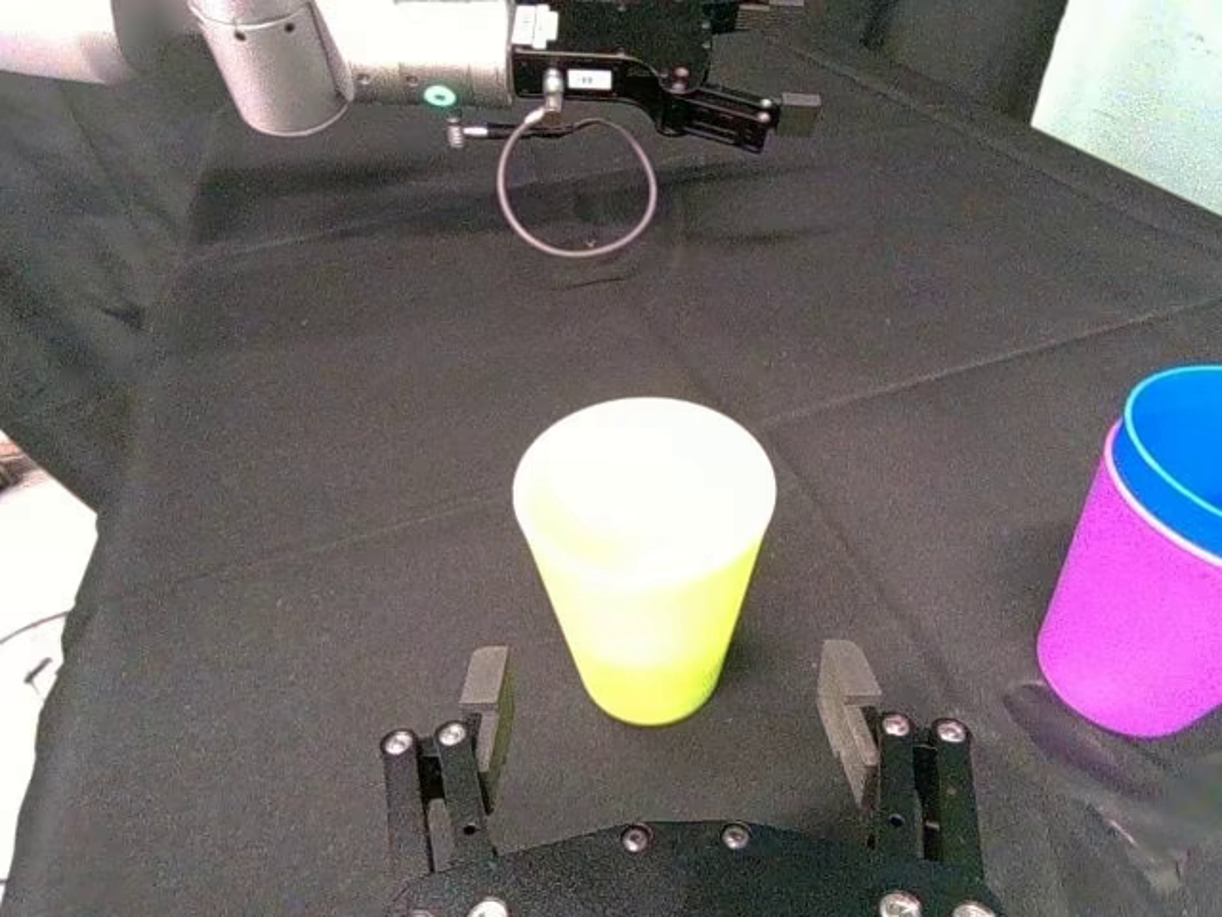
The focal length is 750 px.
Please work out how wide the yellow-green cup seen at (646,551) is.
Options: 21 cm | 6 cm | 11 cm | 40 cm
6 cm
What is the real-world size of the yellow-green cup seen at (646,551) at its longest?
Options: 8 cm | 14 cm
8 cm
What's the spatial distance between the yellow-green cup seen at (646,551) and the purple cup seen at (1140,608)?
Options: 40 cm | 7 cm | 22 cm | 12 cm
12 cm
